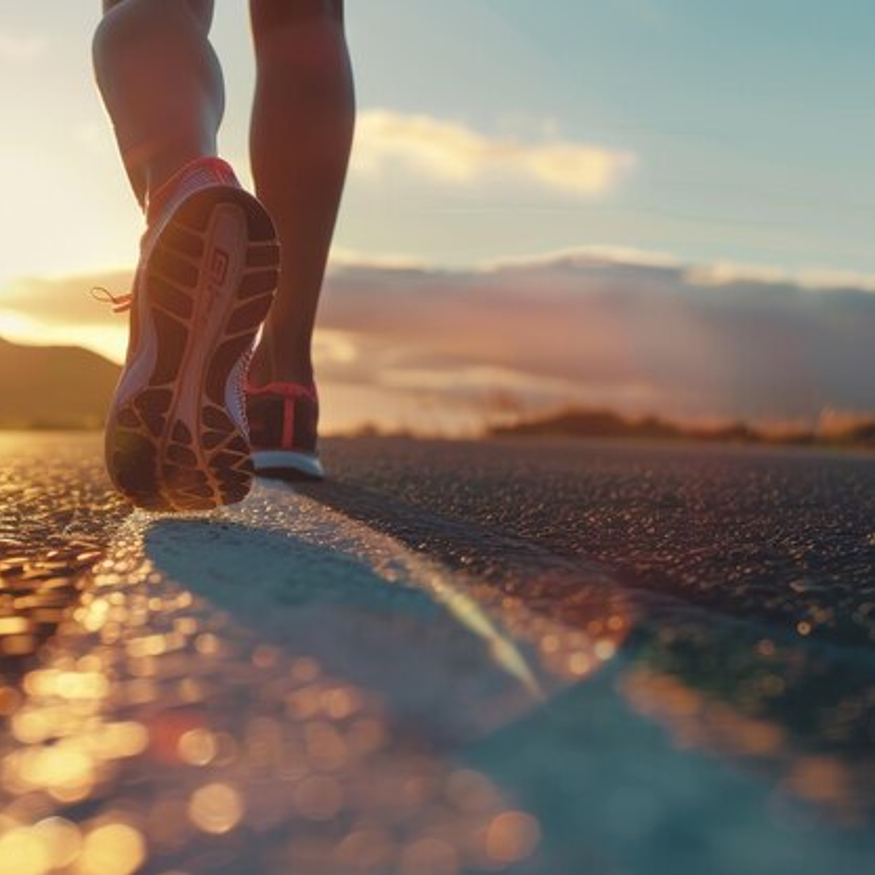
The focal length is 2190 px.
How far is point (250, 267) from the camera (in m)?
1.474
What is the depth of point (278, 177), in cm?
179.5
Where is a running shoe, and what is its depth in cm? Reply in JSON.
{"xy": [194, 343], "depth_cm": 147.0}
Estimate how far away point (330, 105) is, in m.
1.787
